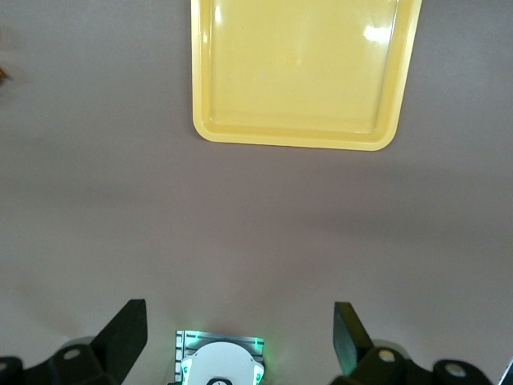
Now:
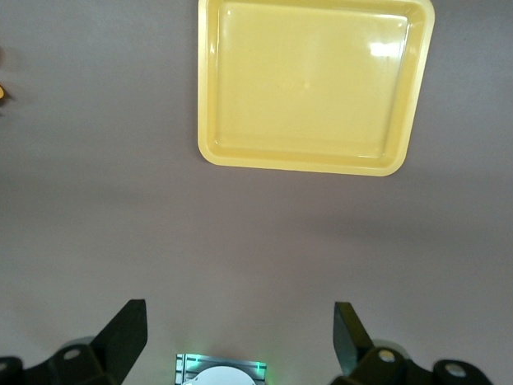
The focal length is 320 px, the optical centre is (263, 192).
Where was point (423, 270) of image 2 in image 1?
[415, 245]
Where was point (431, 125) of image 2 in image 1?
[421, 100]
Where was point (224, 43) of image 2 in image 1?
[217, 20]
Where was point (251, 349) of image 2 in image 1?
[249, 325]
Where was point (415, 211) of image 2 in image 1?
[407, 186]
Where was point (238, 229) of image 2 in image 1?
[234, 206]
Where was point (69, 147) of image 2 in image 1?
[67, 126]
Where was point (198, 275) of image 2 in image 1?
[196, 253]
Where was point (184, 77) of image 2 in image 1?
[179, 54]
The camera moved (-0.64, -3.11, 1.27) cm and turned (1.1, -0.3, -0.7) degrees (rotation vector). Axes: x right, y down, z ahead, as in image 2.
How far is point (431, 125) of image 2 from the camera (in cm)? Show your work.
Same point in image 1: (421, 100)
Lens distortion: small
Without the rotation = (421, 100) rotated by (-1.1, 0.3, 0.7) degrees = (423, 108)
Disparity in y = 108 - 125 = -17 px
Pixels from centre = 108 - 192 = -84 px
Depth = (focal length * move down - pixels from centre * move ahead) / disparity = (320 * (-3.11) - (-84) * 1.27) / (-17) = (-995.2 - (-106.68)) / (-17) = -888.52 / (-17) = 52.3 cm
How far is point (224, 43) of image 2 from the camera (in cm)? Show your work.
Same point in image 1: (217, 20)
Lens distortion: small
Without the rotation = (217, 20) rotated by (-1.1, 0.3, 0.7) degrees = (221, 27)
Disparity in y = 27 - 43 = -16 px
Pixels from centre = 27 - 192 = -165 px
Depth = (focal length * move down - pixels from centre * move ahead) / disparity = (320 * (-3.11) - (-165) * 1.27) / (-16) = (-995.2 - (-209.55)) / (-16) = -785.65 / (-16) = 49.1 cm
